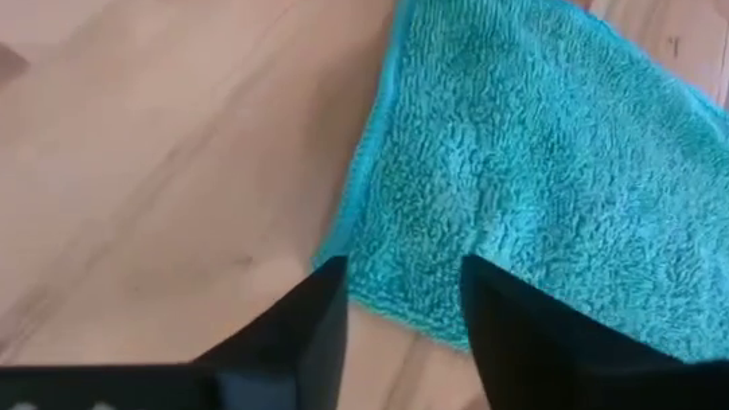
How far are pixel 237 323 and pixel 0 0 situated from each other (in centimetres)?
9.9

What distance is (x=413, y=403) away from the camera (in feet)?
0.39

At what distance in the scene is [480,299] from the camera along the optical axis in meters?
0.09

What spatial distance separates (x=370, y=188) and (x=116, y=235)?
0.07m

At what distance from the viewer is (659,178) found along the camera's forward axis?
6.98 inches

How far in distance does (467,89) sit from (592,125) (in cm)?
5.7

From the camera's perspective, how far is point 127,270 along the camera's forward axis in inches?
4.03

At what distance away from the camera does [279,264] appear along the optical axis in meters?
0.12

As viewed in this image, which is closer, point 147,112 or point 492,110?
point 147,112

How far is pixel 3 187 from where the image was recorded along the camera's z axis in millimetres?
97

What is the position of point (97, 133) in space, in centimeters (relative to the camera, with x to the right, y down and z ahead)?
(-6.6, -1.8, 10.7)

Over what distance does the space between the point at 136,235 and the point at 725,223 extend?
0.22 meters

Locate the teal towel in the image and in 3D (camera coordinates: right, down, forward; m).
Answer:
(562, 170), at (0.072, -0.013, 0.159)

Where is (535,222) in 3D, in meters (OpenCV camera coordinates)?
(0.058, 0.006, 0.148)

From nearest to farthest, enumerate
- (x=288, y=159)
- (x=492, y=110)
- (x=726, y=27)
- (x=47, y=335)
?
(x=47, y=335), (x=288, y=159), (x=492, y=110), (x=726, y=27)

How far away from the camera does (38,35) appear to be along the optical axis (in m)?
0.11

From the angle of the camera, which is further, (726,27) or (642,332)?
(726,27)

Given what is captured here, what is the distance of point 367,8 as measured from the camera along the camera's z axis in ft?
0.49
